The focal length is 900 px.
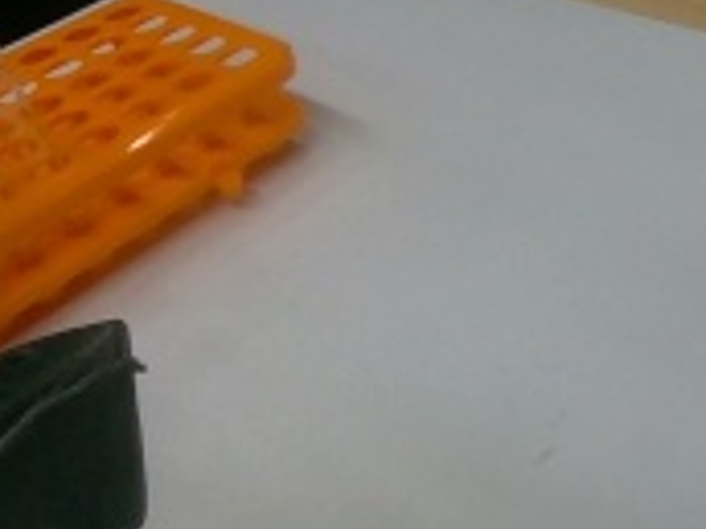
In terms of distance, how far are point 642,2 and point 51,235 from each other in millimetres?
333

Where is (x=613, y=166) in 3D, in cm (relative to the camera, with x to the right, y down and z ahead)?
(10.6, -4.0, 35.3)

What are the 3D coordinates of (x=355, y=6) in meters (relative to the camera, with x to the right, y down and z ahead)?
(0.003, -0.144, 0.511)

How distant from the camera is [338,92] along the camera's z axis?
44.2 centimetres

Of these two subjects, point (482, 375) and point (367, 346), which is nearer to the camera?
point (482, 375)

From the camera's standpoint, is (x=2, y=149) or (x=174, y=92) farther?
(x=174, y=92)

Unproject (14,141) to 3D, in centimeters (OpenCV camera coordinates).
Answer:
(-11.7, -4.3, 33.7)

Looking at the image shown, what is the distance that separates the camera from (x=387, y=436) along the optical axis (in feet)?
0.91

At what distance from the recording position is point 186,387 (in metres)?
0.31

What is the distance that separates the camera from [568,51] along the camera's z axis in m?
0.43

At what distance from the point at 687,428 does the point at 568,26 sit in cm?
25.7

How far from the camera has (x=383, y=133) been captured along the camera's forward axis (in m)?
0.41

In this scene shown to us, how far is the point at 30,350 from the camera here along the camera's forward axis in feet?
0.27

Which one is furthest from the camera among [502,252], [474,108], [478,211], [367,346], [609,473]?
[474,108]

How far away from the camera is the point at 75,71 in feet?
1.33

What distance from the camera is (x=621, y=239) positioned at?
319mm

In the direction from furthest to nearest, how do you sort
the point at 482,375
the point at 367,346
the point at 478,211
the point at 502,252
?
the point at 478,211 > the point at 502,252 > the point at 367,346 > the point at 482,375

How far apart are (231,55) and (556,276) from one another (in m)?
0.17

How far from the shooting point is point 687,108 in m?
0.37

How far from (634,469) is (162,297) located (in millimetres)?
191

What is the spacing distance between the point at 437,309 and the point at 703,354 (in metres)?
0.09

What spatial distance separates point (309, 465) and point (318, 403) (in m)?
0.02
